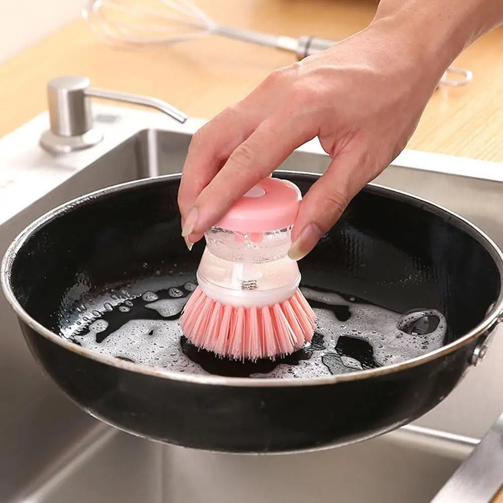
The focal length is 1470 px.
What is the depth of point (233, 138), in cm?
72.7
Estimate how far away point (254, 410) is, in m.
0.65
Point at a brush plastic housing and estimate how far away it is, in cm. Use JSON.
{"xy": [254, 248], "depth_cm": 73.1}
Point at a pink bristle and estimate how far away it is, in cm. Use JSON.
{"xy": [247, 327], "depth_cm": 75.8}
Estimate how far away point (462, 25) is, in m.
0.78
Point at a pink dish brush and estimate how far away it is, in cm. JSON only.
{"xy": [252, 281], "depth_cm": 74.3}
